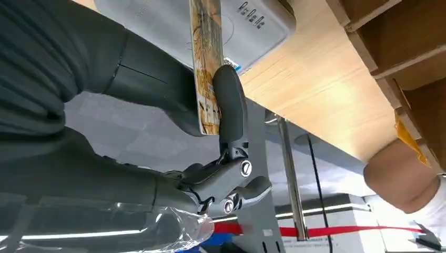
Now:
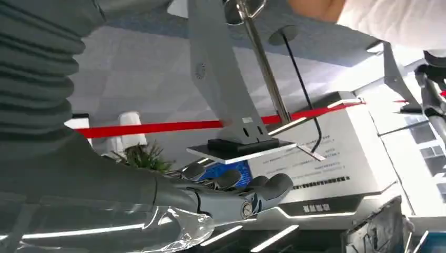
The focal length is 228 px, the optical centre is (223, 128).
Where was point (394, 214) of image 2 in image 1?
out of view
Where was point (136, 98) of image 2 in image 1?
[155, 157]
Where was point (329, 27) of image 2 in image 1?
hidden
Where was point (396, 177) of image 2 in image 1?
out of view
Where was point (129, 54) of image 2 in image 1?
[166, 123]
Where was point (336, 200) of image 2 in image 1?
out of view
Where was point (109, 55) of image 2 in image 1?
[148, 120]
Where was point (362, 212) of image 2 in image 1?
out of view
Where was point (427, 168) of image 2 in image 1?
out of view
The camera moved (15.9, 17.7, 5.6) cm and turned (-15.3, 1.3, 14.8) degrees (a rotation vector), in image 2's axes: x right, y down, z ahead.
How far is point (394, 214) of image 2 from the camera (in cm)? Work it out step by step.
Same point in image 1: out of view, so can't triangulate
Estimated depth ≈ 281.2 cm
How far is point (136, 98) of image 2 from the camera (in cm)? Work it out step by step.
Same point in image 1: (155, 157)
Lens distortion: small
With the camera's turn undone = (155, 157) rotated by (15.3, -1.3, -14.8) degrees = (152, 114)
Disparity in x = 152 - 136 = 16 px
Pixels from centre = 152 - 223 = -71 px
Depth = (focal length * move right - pixels from centre * move ahead) / disparity = (228 * 15.9 - (-71) * 5.6) / 16 = (3625.2 - (-397.6)) / 16 = 4022.8 / 16 = 251.4 cm
